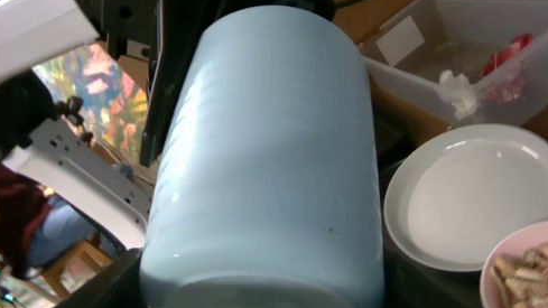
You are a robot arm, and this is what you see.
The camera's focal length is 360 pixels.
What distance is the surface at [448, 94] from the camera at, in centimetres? 45.0cm
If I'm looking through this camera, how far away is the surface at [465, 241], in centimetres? 39.8cm
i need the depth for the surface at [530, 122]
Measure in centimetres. 45.8cm
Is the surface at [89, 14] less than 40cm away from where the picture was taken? yes
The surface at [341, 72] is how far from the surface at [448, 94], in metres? 0.398m
